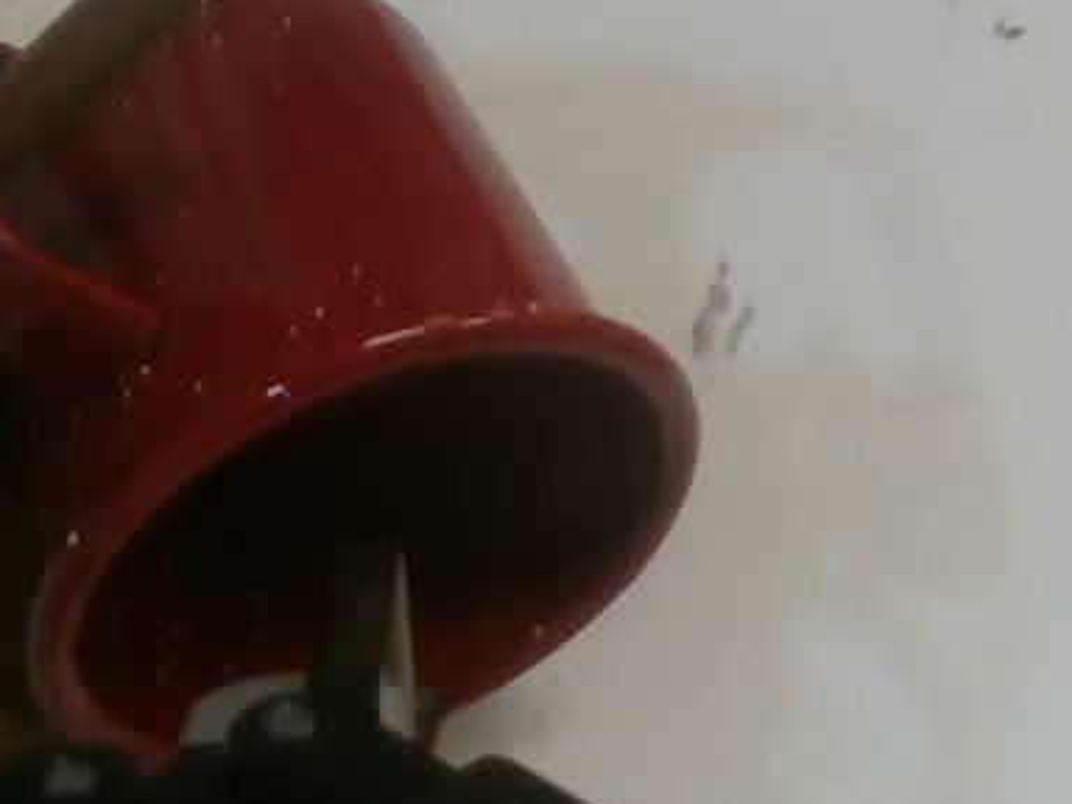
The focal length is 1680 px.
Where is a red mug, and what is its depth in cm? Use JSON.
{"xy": [274, 311], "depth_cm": 21.2}
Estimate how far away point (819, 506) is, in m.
0.33
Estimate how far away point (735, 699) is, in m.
0.31
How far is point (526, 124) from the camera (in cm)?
38.8
